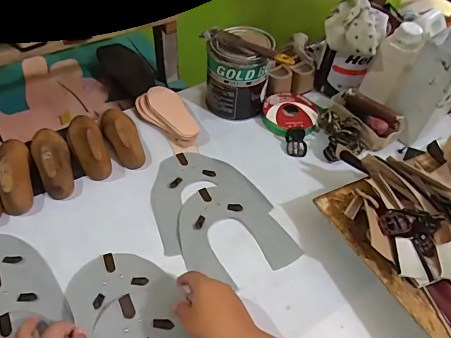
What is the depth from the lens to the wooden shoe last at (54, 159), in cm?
57.6
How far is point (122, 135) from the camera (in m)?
0.593
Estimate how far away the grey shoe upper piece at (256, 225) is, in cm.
54.0
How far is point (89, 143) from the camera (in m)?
0.575
